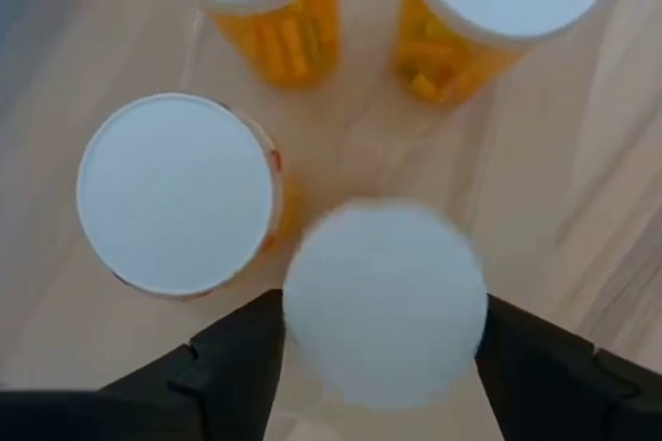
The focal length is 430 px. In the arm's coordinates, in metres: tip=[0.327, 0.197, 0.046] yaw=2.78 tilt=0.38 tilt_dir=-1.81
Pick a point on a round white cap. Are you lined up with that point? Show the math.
Round white cap: at (382, 317)
Going straight down, the gripper lands at: (386, 316)
Offset right in the picture ≈ -0.002 m
Offset up in the picture ≈ 0.002 m
Picture right, in the arm's axes = (cos(yaw), sin(yaw)) = (cos(2.78), sin(2.78)) = (-0.935, 0.354)
Picture up, in the arm's axes = (-sin(yaw), cos(yaw)) = (-0.354, -0.935)
Move = offset right × picture right + offset up × picture up = -0.002 × (-0.935, 0.354) + 0.002 × (-0.354, -0.935) = (0.001, -0.003) m
New position = tip + move = (0.327, 0.197) + (0.001, -0.003) = (0.328, 0.194) m
Distance to move = √(0.001² + (-0.003)²) = 0.003 m
Lined up (within 0.02 m)? 0.003 < 0.02, so yes
